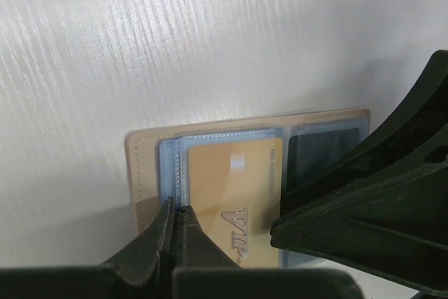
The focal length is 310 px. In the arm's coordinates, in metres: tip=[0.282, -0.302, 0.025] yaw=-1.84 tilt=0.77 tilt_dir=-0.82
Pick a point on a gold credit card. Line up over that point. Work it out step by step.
Gold credit card: at (234, 177)
Going straight down, the gripper lands at: (173, 207)
Error right in the picture ≈ 0.030 m
Error up in the picture ≈ 0.013 m
Picture right, in the arm's axes = (cos(yaw), sin(yaw)) = (cos(-1.84), sin(-1.84)) = (-0.266, -0.964)
Picture up, in the arm's axes = (-sin(yaw), cos(yaw)) = (0.964, -0.266)
Move = error right × picture right + error up × picture up = 0.030 × (-0.266, -0.964) + 0.013 × (0.964, -0.266) = (0.005, -0.032) m
Target = tip + move = (0.282, -0.302) + (0.005, -0.032) = (0.287, -0.334) m
Length of the move = √(0.005² + (-0.032)²) = 0.032 m
Already lined up (within 0.02 m)? 0.032 ≥ 0.02, so no
